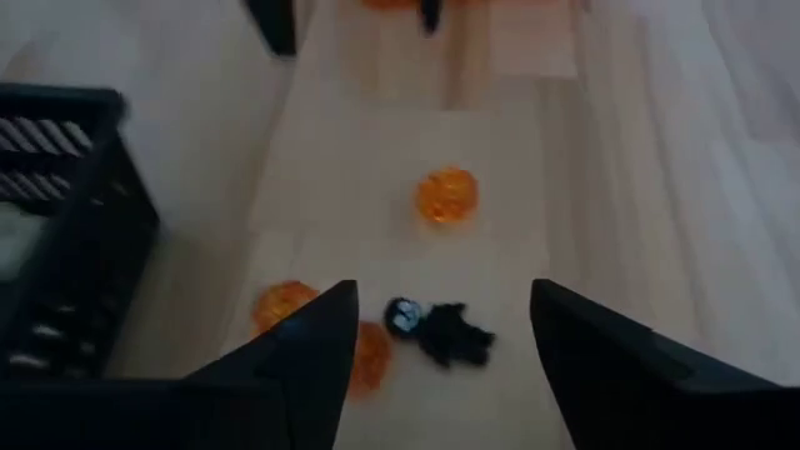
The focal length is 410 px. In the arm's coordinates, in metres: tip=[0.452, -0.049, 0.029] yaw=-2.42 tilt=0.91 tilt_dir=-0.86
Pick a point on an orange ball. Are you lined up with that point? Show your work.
Orange ball: pixel (448, 188)
Spot straight below the gripper: (436, 321)
Gap right in the picture ≈ 0.005 m
Gap up in the picture ≈ 0.047 m
Picture right, in the arm's axes = (cos(yaw), sin(yaw)) = (cos(-2.42), sin(-2.42)) = (-0.751, -0.661)
Picture up, in the arm's axes = (-sin(yaw), cos(yaw)) = (0.661, -0.751)
Move = gap right · picture right + gap up · picture up = 0.005 · (-0.751, -0.661) + 0.047 · (0.661, -0.751) = (0.027, -0.039) m
Target = tip + move = (0.452, -0.049) + (0.027, -0.039) = (0.479, -0.088) m
Distance to move = √(0.027² + (-0.039)²) = 0.047 m
Lined up (within 0.02 m)? 0.047 ≥ 0.02, so no
